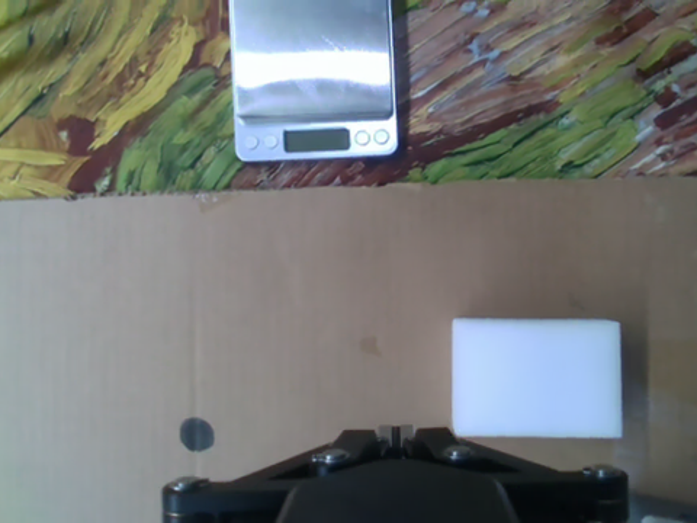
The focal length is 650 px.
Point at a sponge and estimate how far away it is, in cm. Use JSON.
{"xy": [537, 369], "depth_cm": 39.4}
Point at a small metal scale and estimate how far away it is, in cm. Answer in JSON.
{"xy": [314, 96], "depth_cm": 42.4}
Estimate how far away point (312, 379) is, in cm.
42.2
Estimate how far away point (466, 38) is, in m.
0.438
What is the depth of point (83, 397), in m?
0.420
